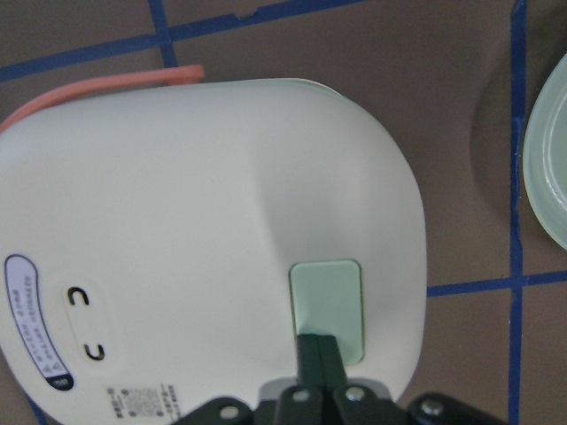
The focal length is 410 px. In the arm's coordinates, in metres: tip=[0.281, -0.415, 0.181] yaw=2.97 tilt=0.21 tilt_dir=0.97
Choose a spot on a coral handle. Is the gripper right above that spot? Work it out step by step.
Coral handle: pixel (107, 84)
Spot straight below the gripper: (316, 363)
Gap right in the picture: about -0.090 m
Gap up in the picture: about 0.106 m
Picture right, in the arm's axes = (cos(yaw), sin(yaw)) = (cos(2.97), sin(2.97)) = (-0.985, 0.171)
Picture up, in the arm's axes = (-sin(yaw), cos(yaw)) = (-0.171, -0.985)
Move = gap right * picture right + gap up * picture up = -0.090 * (-0.985, 0.171) + 0.106 * (-0.171, -0.985) = (0.071, -0.120) m
Target = tip + move = (0.281, -0.415) + (0.071, -0.120) = (0.352, -0.535) m
Length of the move = sqrt(0.071^2 + (-0.120)^2) = 0.139 m
Lined up (within 0.02 m)? 0.139 >= 0.02, so no
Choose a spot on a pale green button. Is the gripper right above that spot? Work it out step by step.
Pale green button: pixel (327, 297)
Spot straight below the gripper: (316, 363)
Gap right in the picture: about 0.004 m
Gap up in the picture: about 0.030 m
Picture right, in the arm's axes = (cos(yaw), sin(yaw)) = (cos(2.97), sin(2.97)) = (-0.985, 0.171)
Picture up, in the arm's axes = (-sin(yaw), cos(yaw)) = (-0.171, -0.985)
Move = gap right * picture right + gap up * picture up = 0.004 * (-0.985, 0.171) + 0.030 * (-0.171, -0.985) = (-0.009, -0.029) m
Target = tip + move = (0.281, -0.415) + (-0.009, -0.029) = (0.272, -0.444) m
Length of the move = sqrt((-0.009)^2 + (-0.029)^2) = 0.030 m
Lined up (within 0.02 m)? 0.030 >= 0.02, so no
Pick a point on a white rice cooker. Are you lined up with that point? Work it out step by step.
White rice cooker: pixel (205, 240)
Spot straight below the gripper: (316, 363)
Gap right in the picture: about -0.038 m
Gap up in the picture: about 0.052 m
Picture right, in the arm's axes = (cos(yaw), sin(yaw)) = (cos(2.97), sin(2.97)) = (-0.985, 0.171)
Picture up, in the arm's axes = (-sin(yaw), cos(yaw)) = (-0.171, -0.985)
Move = gap right * picture right + gap up * picture up = -0.038 * (-0.985, 0.171) + 0.052 * (-0.171, -0.985) = (0.029, -0.058) m
Target = tip + move = (0.281, -0.415) + (0.029, -0.058) = (0.310, -0.473) m
Length of the move = sqrt(0.029^2 + (-0.058)^2) = 0.065 m
Lined up (within 0.02 m)? 0.065 >= 0.02, so no
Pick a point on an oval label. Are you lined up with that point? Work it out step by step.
Oval label: pixel (31, 320)
Spot straight below the gripper: (316, 363)
Gap right in the picture: about -0.112 m
Gap up in the picture: about 0.016 m
Picture right, in the arm's axes = (cos(yaw), sin(yaw)) = (cos(2.97), sin(2.97)) = (-0.985, 0.171)
Picture up, in the arm's axes = (-sin(yaw), cos(yaw)) = (-0.171, -0.985)
Move = gap right * picture right + gap up * picture up = -0.112 * (-0.985, 0.171) + 0.016 * (-0.171, -0.985) = (0.108, -0.035) m
Target = tip + move = (0.281, -0.415) + (0.108, -0.035) = (0.389, -0.450) m
Length of the move = sqrt(0.108^2 + (-0.035)^2) = 0.114 m
Lined up (within 0.02 m)? 0.114 >= 0.02, so no
